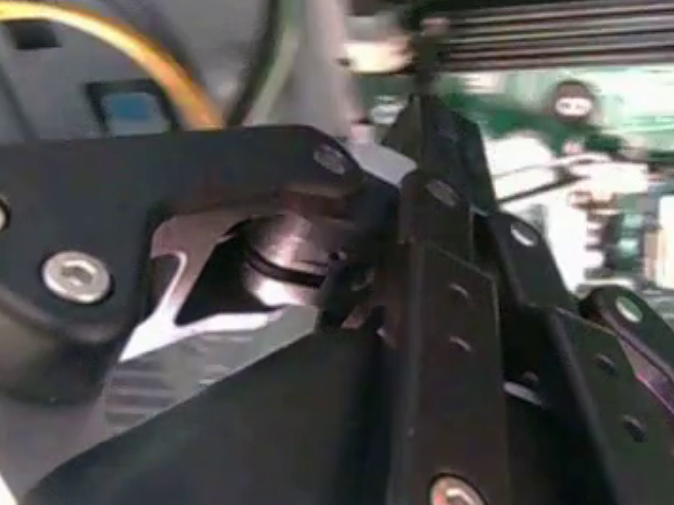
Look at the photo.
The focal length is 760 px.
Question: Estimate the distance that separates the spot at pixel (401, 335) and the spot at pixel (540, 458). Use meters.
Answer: 0.022 meters

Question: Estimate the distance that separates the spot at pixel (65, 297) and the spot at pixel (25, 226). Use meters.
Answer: 0.010 meters

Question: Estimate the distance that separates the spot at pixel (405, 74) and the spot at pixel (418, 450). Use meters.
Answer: 0.110 meters

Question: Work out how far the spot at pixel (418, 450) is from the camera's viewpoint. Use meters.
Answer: 0.069 meters

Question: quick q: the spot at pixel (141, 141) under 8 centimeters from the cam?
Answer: no

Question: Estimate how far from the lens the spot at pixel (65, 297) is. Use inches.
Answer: 2.8 inches

